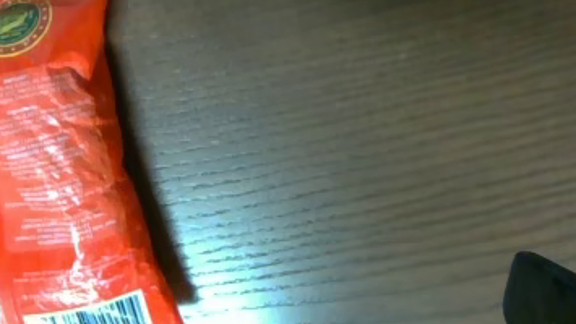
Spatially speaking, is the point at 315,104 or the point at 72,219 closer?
the point at 72,219

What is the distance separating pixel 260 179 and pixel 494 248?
9.8 cm

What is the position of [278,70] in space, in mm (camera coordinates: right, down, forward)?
(-4, -36, 204)

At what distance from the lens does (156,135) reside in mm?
206

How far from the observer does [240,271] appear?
22.1 centimetres

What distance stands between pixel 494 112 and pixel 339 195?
0.222ft

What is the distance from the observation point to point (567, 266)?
0.752ft

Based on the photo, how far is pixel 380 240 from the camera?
8.73 inches

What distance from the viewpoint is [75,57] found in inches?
6.68

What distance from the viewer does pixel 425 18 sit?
0.204 meters

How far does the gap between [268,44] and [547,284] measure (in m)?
0.137

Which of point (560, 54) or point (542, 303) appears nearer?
point (542, 303)

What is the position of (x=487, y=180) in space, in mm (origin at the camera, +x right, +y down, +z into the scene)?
(78, 7, 219)

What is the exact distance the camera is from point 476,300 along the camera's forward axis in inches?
9.06

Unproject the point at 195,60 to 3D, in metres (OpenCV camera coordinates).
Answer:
(-0.036, -0.040, 0.201)

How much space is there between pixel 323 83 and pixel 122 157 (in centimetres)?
8.2

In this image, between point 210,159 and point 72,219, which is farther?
point 210,159

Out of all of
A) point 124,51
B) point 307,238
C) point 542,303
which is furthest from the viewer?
point 307,238

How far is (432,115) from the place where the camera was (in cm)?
21.2

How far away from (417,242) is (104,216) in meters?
0.124

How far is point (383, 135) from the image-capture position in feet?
0.697

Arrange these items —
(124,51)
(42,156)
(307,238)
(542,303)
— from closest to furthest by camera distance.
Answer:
(542,303) < (42,156) < (124,51) < (307,238)

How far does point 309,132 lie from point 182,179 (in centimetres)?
5.4
